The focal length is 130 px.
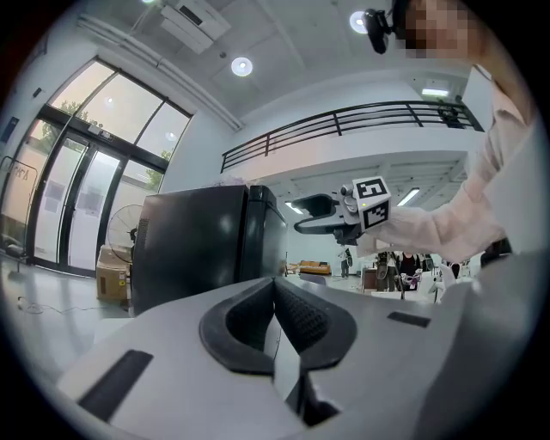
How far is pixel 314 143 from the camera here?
196.1cm

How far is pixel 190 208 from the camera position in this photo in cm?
24.5

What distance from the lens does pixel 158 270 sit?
0.747 feet

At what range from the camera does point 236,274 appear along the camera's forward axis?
192 millimetres

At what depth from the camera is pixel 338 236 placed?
25.0 cm

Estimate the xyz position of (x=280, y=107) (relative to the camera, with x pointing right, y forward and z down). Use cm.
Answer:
(19.2, 292.9, -297.2)

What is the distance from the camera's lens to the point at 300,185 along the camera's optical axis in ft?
10.200

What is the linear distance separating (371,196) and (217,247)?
286 mm

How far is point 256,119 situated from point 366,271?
19.267ft

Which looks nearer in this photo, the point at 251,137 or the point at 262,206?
the point at 262,206

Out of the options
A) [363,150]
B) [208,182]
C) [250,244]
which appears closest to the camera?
[250,244]

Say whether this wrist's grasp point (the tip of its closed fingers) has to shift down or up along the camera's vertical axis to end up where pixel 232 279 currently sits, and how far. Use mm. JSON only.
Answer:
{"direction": "down", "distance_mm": 49}

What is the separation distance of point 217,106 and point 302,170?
11.058 ft

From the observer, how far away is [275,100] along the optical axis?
2.901 metres

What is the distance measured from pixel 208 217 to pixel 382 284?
4759 mm

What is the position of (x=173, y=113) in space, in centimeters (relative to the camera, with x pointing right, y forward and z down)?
(-271.8, 239.8, -277.3)

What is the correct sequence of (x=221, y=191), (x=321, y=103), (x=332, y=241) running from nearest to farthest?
1. (x=221, y=191)
2. (x=321, y=103)
3. (x=332, y=241)

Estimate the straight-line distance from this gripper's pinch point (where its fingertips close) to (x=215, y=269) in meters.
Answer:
0.145

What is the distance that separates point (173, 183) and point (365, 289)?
20.011ft

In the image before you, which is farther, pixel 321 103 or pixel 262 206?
pixel 321 103

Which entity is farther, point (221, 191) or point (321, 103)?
point (321, 103)

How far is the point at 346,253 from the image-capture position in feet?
18.545

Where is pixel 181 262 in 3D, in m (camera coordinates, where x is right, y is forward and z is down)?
(-0.184, 0.218, 0.093)

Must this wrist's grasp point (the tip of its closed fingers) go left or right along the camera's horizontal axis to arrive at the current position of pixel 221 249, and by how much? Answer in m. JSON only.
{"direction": "left", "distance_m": 0.096}

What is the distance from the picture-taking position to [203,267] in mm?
205

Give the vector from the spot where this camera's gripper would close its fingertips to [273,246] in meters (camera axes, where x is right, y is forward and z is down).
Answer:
(-0.008, 0.160, 0.011)

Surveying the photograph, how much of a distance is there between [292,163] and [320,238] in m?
5.356
